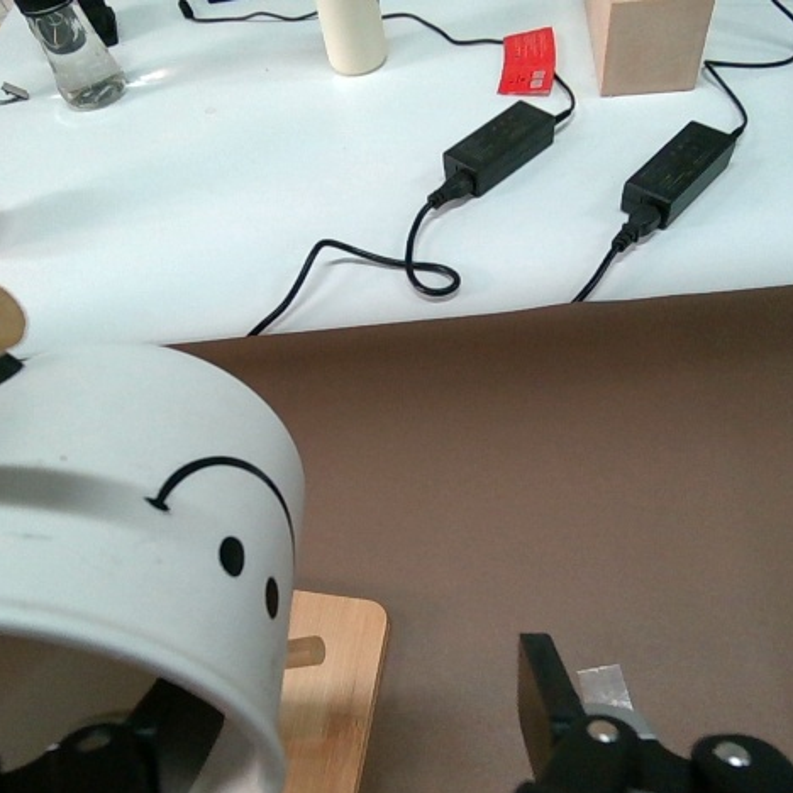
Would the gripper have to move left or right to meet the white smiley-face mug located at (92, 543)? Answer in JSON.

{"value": "left"}

